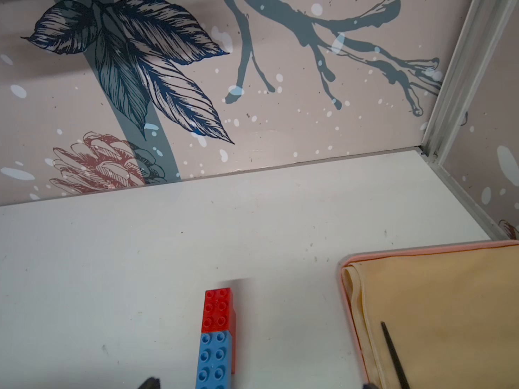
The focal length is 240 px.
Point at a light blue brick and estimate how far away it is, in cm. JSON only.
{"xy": [213, 369], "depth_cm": 24.0}
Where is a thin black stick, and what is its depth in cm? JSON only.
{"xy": [398, 369], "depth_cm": 24.5}
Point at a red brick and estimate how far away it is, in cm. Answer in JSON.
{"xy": [217, 310], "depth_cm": 28.1}
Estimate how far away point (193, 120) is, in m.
0.499
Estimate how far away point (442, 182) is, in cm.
43.2
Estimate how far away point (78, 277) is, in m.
0.385
